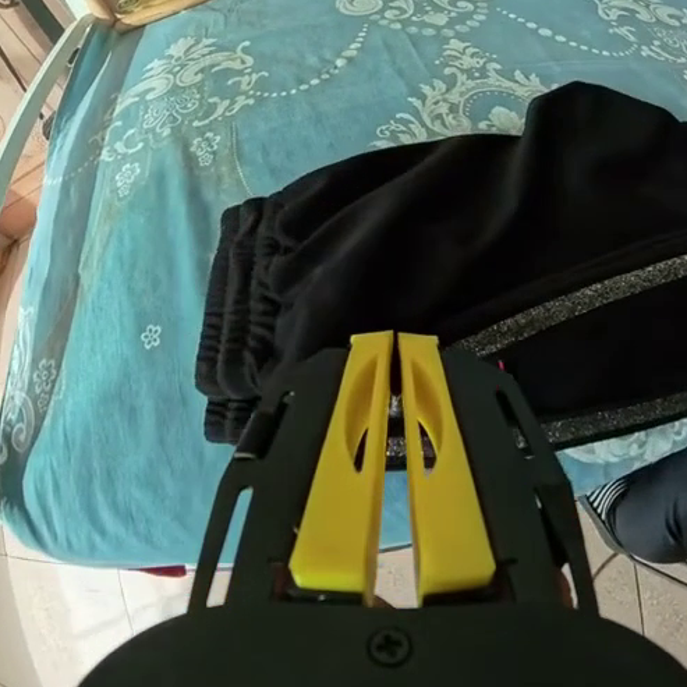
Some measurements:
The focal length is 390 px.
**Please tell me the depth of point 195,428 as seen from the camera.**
About 0.334 metres

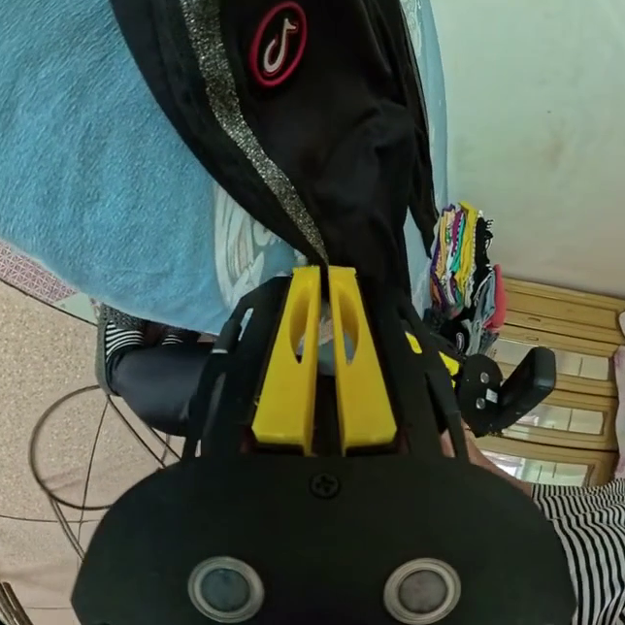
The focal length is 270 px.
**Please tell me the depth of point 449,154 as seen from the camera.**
About 1.032 metres

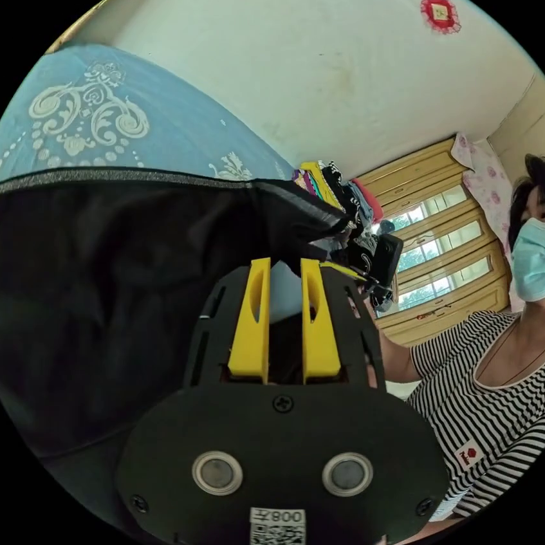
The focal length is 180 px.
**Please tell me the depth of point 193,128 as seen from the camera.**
About 0.333 metres

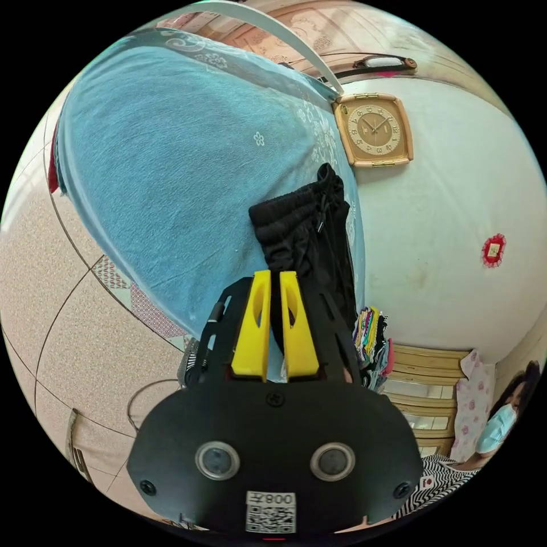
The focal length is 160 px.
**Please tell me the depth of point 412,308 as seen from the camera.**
About 1.215 metres

